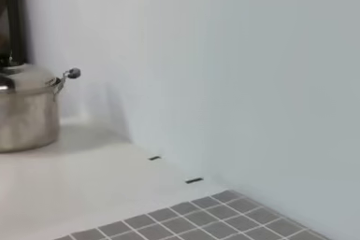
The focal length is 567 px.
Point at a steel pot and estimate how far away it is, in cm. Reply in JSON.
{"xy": [6, 110], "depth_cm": 113.2}
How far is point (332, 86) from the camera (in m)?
0.740
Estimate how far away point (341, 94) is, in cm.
73.1
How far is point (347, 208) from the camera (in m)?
0.755
